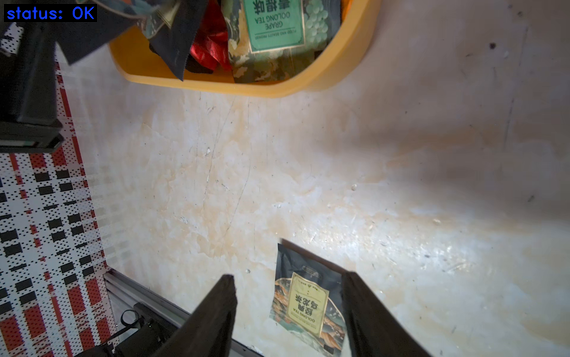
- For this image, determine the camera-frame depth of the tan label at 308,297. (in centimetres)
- It's 19 cm away.
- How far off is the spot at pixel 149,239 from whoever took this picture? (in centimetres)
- I'd say 37 cm.
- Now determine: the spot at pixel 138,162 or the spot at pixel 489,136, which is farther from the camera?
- That would be the spot at pixel 138,162.
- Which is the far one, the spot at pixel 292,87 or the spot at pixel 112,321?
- The spot at pixel 112,321, I'd say.
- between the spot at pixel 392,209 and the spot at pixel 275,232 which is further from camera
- The spot at pixel 275,232 is farther.
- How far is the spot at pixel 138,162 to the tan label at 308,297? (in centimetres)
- About 34 cm, straight-line.
